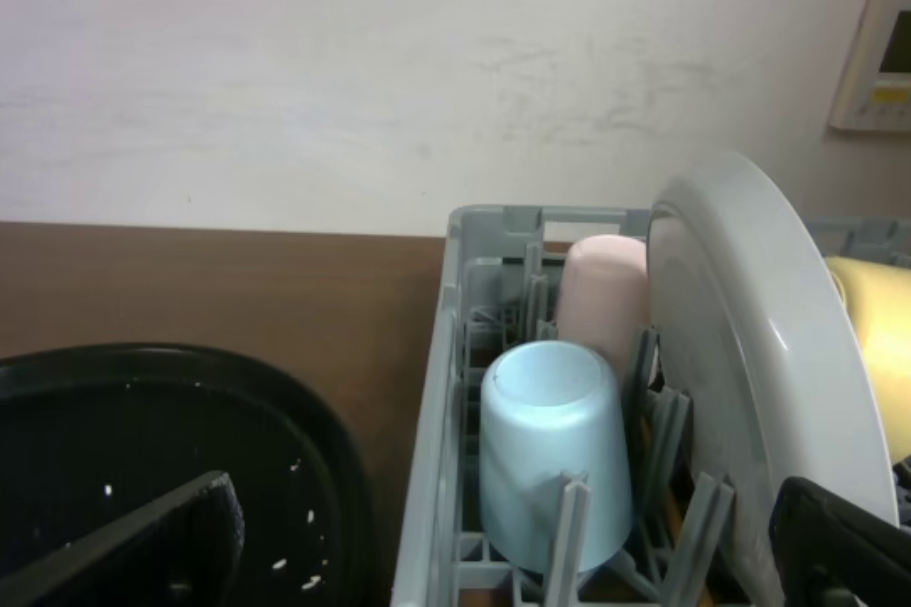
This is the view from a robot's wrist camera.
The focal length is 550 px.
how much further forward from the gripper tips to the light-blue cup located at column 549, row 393 11.0 cm
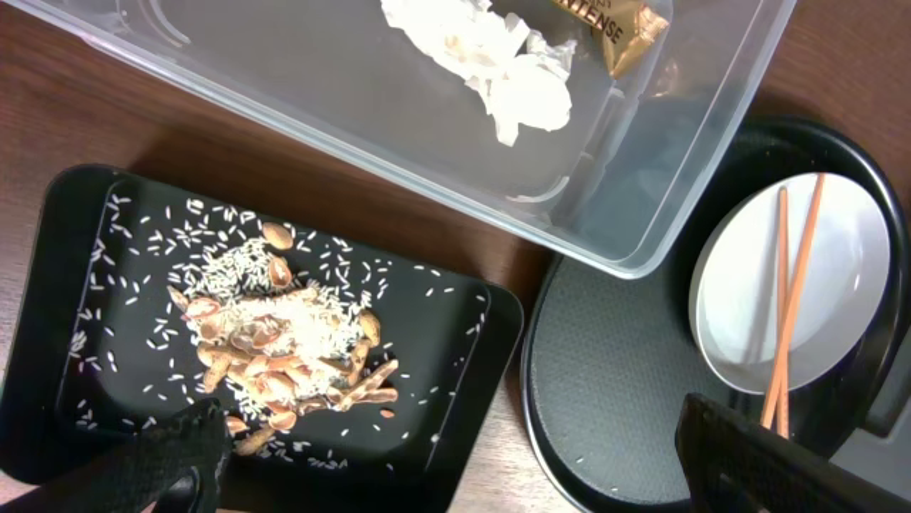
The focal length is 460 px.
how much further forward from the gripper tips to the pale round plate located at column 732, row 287 25.8 cm
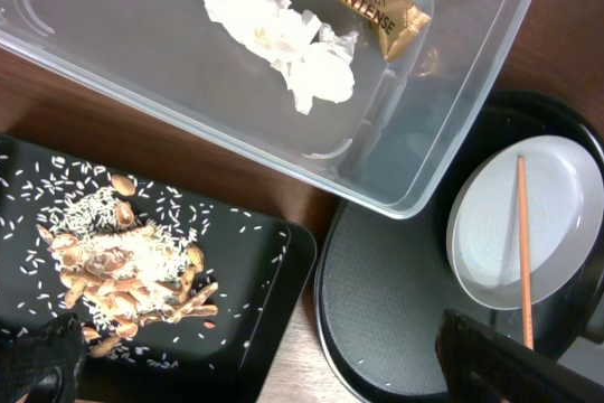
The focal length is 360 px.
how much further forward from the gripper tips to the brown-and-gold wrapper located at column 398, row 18 24.4 cm
